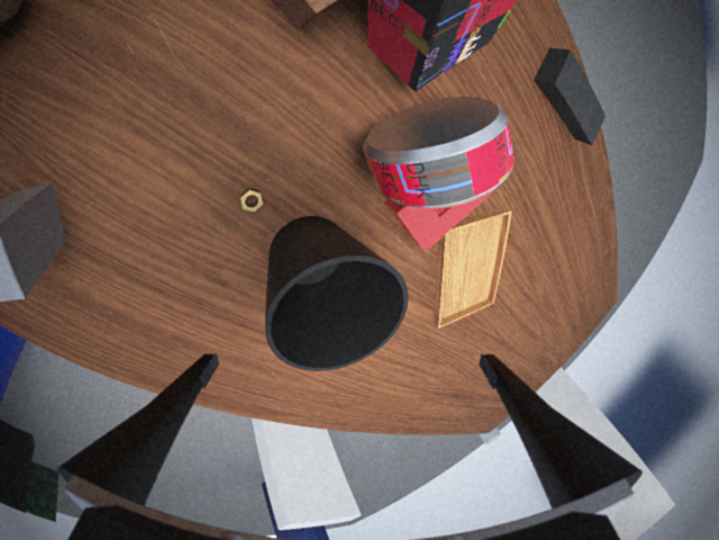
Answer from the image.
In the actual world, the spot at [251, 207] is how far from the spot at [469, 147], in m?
~0.131 m.

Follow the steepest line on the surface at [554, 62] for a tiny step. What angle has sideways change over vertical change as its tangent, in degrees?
~0 degrees.

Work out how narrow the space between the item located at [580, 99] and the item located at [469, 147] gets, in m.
~0.099 m.

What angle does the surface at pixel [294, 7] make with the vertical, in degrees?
~0 degrees.

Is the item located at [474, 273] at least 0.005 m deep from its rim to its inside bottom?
Yes.

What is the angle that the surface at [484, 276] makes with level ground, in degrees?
~0 degrees.

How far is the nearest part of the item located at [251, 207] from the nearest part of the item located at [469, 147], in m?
~0.068 m.

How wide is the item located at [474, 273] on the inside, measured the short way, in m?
~0.074 m.

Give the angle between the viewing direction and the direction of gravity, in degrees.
~40 degrees.

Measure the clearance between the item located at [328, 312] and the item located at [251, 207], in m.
~0.023 m.

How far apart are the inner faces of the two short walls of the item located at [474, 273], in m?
~0.116 m.

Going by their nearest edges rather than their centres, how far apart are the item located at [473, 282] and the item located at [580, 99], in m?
~0.114 m.

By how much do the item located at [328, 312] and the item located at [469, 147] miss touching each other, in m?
~0.029 m.

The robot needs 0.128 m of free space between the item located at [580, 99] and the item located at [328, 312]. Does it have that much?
Yes.

